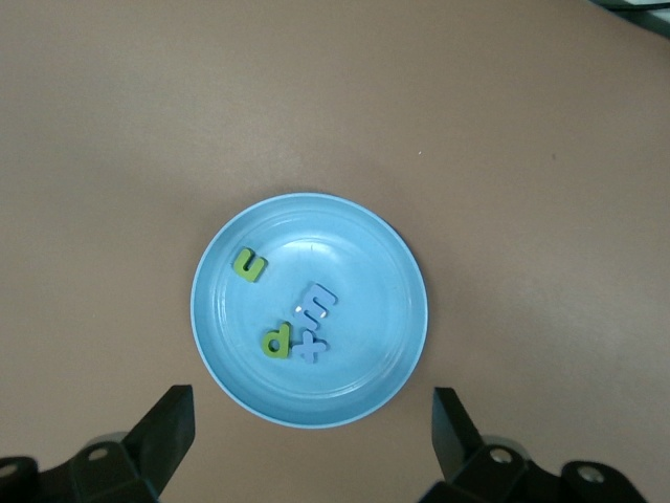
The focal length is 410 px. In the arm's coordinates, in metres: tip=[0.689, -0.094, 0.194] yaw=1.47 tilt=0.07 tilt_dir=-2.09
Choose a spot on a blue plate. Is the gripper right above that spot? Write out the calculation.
Blue plate: pixel (310, 310)
Spot straight below the gripper: (341, 313)
Offset right in the picture: about -0.026 m
Offset up in the picture: about 0.003 m
Picture right, in the arm's axes = (cos(yaw), sin(yaw)) = (cos(1.47), sin(1.47)) = (0.101, 0.995)
Picture up, in the arm's axes = (-sin(yaw), cos(yaw)) = (-0.995, 0.101)
Move = offset right * picture right + offset up * picture up = -0.026 * (0.101, 0.995) + 0.003 * (-0.995, 0.101) = (-0.006, -0.026) m
Target = tip + move = (0.689, -0.094) + (-0.006, -0.026) = (0.683, -0.120) m
Distance to move = sqrt((-0.006)^2 + (-0.026)^2) = 0.027 m
Lined up (within 0.02 m)? 0.027 >= 0.02, so no
